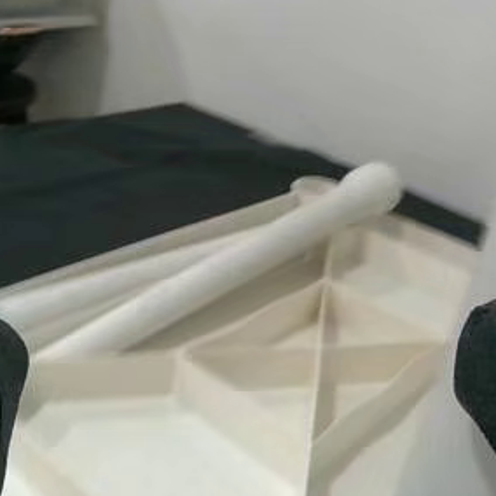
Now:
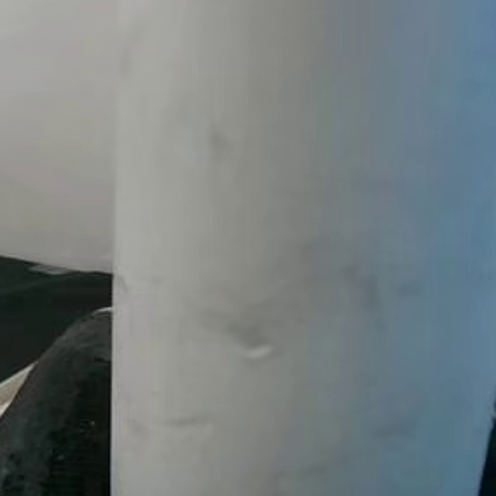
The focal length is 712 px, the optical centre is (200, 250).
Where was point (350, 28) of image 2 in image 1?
out of view
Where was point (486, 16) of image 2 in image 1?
out of view
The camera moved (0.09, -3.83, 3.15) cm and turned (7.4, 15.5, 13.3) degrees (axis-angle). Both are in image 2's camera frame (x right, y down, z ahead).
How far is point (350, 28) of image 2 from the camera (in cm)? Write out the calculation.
Match in image 1: out of view, so can't triangulate
Estimated depth ≈ 5.2 cm
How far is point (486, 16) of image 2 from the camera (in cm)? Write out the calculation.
Match in image 1: out of view, so can't triangulate
Estimated depth ≈ 5.3 cm
